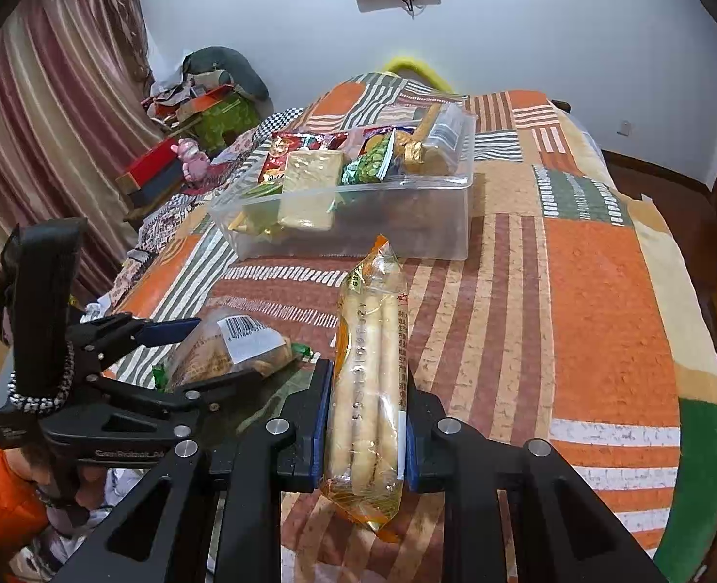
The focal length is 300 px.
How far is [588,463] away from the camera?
0.097m

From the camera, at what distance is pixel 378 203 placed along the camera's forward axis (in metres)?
0.212

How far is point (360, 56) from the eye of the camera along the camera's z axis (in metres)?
1.259

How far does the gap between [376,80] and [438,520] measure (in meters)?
1.003

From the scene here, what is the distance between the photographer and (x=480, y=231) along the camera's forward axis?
0.243 meters

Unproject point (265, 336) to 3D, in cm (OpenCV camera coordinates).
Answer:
(-5.9, 2.8, 18.2)

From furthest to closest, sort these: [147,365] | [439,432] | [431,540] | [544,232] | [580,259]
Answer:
[147,365]
[544,232]
[580,259]
[431,540]
[439,432]

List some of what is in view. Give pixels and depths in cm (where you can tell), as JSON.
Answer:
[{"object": "bedspread", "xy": [585, 315], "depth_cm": 16.0}, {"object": "clear plastic bin", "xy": [416, 227]}, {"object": "pink toy", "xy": [191, 157], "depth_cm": 99.2}, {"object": "curtain", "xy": [42, 145]}]

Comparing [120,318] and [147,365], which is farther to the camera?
[147,365]

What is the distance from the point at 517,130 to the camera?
0.490 metres

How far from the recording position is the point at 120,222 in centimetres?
133.4

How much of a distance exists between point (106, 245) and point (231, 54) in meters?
1.362

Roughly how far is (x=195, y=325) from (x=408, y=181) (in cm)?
18.6

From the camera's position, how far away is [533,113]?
0.495m

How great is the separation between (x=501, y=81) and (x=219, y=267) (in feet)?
5.291

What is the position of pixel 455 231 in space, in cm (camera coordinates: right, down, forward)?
(7.1, -4.4, 20.8)

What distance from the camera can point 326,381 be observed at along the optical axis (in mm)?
104

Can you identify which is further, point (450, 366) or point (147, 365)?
point (147, 365)
